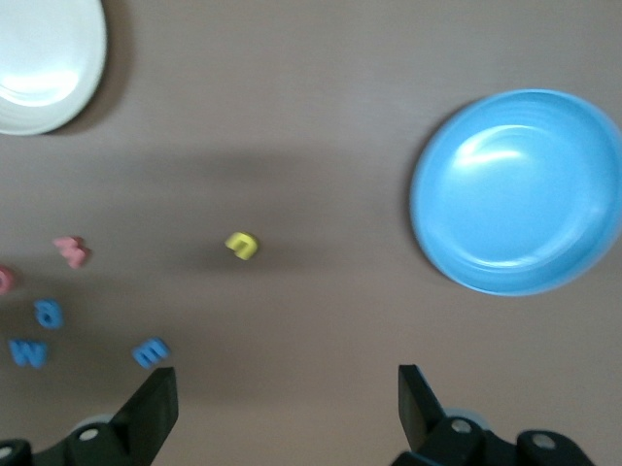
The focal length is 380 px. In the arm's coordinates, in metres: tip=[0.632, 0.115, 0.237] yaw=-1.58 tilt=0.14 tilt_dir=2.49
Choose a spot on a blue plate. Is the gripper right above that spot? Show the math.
Blue plate: at (517, 188)
Spot straight below the gripper: (319, 239)
Offset right in the picture ≈ 0.198 m
Offset up in the picture ≈ 0.054 m
Picture right, in the arm's axes = (cos(yaw), sin(yaw)) = (cos(-1.58), sin(-1.58)) = (-0.009, -1.000)
Picture up, in the arm's axes = (-sin(yaw), cos(yaw)) = (1.000, -0.009)
Move = offset right × picture right + offset up × picture up = 0.198 × (-0.009, -1.000) + 0.054 × (1.000, -0.009) = (0.052, -0.198) m
Target = tip + move = (0.632, 0.115) + (0.052, -0.198) = (0.684, -0.083) m
Distance to move = √(0.052² + (-0.198)²) = 0.205 m
Lined up (within 0.02 m)? 0.205 ≥ 0.02, so no
